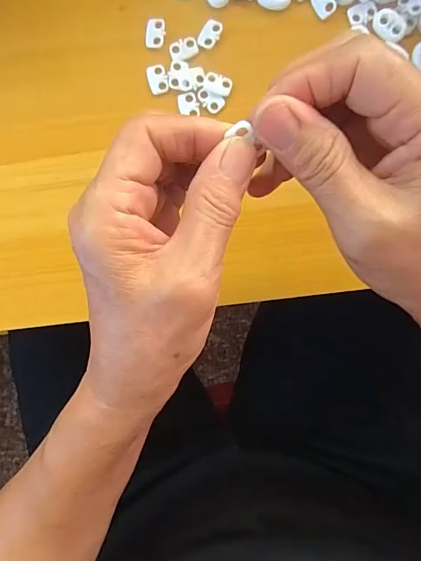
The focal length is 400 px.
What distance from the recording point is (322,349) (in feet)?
1.341

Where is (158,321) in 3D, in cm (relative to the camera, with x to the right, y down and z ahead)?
(-2.0, 1.6, 15.6)

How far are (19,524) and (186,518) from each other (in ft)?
0.464

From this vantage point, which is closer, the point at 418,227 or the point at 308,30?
the point at 418,227

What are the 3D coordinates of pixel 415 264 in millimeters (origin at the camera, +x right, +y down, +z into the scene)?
(79, -6, 158)

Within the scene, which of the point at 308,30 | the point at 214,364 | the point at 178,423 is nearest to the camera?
the point at 308,30

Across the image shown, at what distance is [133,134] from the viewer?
0.159 metres

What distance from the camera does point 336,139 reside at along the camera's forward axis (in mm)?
157

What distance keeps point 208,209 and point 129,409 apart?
95mm

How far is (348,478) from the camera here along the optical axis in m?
0.367

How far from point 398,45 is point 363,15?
0.031 meters

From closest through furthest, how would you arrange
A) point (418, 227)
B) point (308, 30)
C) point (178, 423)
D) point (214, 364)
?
point (418, 227) < point (308, 30) < point (178, 423) < point (214, 364)

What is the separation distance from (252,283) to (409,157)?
0.466 ft

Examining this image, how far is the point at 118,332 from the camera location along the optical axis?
0.163m

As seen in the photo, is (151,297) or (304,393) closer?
(151,297)

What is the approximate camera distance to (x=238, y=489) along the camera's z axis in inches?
12.80

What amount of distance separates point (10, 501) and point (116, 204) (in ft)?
0.601

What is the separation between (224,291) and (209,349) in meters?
0.555

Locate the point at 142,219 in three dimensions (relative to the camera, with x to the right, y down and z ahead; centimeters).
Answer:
(-2.7, -2.4, 16.1)

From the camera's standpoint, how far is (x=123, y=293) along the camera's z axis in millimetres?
157

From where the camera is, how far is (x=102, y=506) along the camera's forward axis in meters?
0.233

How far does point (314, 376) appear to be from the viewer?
1.335 feet

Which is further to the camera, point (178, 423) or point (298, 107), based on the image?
point (178, 423)
